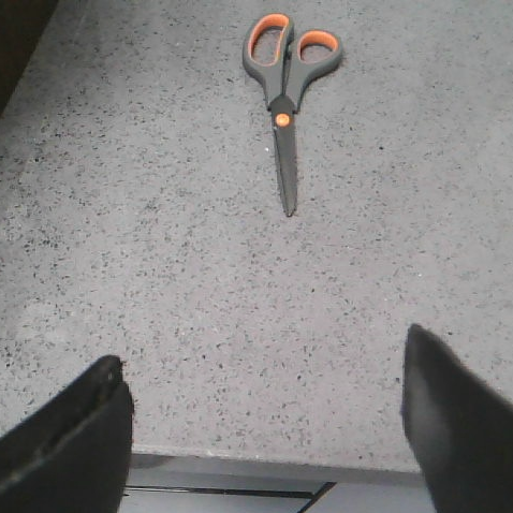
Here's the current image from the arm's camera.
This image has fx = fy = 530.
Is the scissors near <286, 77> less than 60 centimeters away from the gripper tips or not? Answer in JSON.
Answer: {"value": true}
